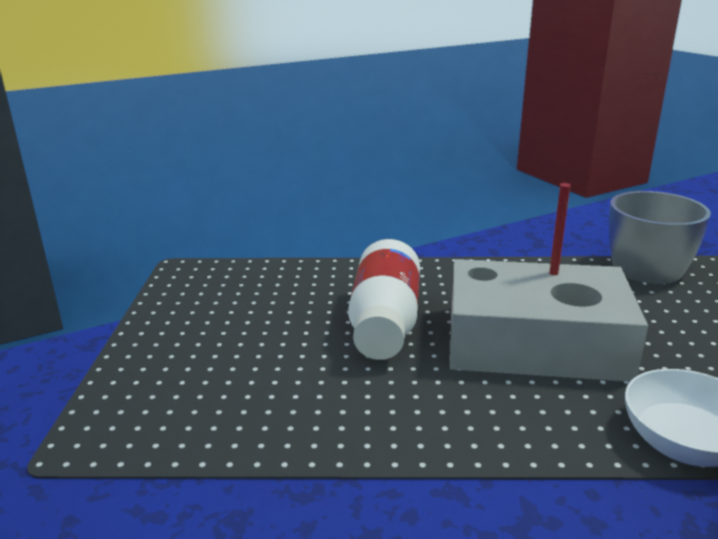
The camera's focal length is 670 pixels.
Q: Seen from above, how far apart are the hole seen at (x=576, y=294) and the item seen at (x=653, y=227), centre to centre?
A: 14.3 centimeters
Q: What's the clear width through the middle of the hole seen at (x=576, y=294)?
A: 3.0 centimeters
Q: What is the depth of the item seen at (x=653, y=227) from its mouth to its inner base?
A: 4.9 centimeters
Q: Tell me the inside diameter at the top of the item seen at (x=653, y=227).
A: 6.3 centimeters
